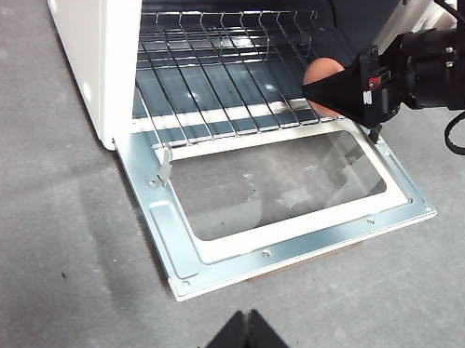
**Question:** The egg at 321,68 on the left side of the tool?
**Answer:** No

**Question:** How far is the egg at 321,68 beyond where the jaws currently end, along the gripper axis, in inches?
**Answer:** Roughly 14in

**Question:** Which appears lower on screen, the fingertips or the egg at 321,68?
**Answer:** The fingertips

